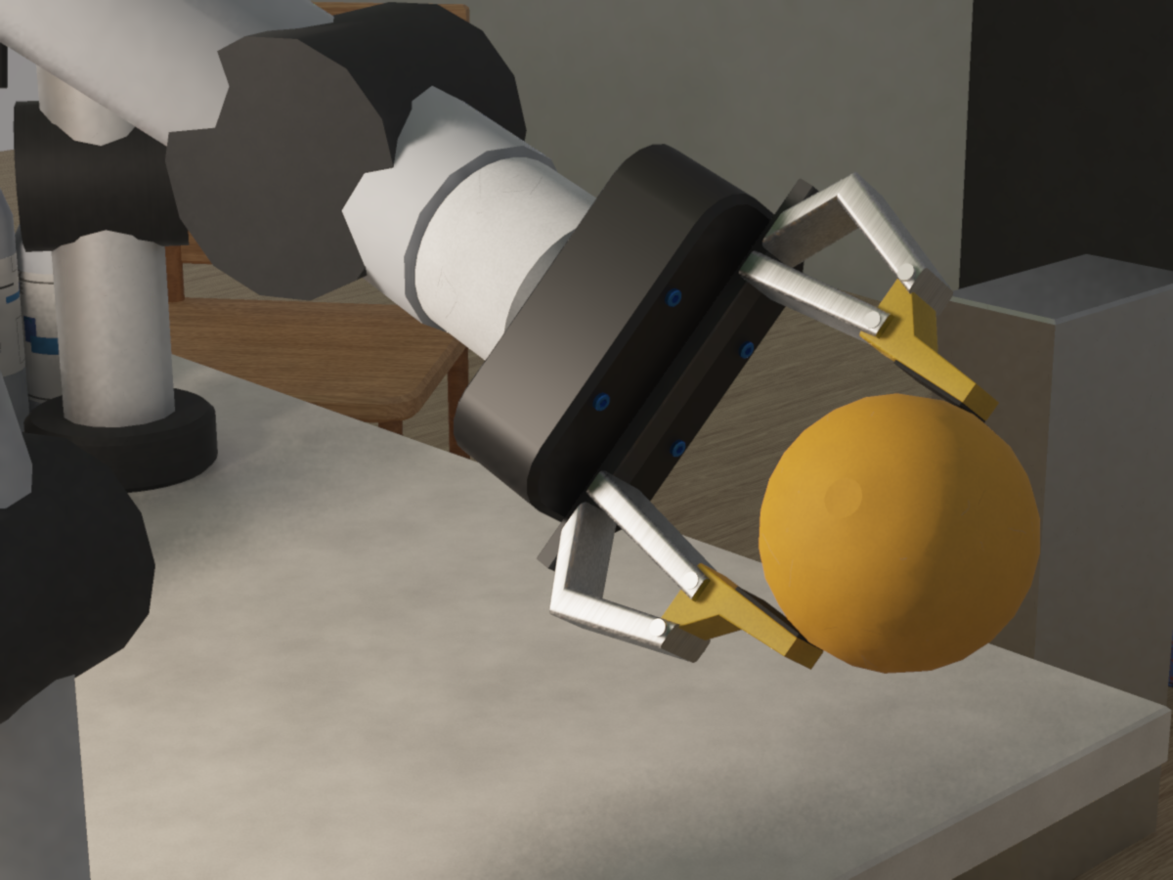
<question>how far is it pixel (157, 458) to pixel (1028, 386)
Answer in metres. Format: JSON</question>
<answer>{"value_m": 1.11}</answer>
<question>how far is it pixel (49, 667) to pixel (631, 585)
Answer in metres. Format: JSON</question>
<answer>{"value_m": 0.54}</answer>
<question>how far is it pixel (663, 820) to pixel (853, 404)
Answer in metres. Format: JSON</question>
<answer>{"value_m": 0.42}</answer>
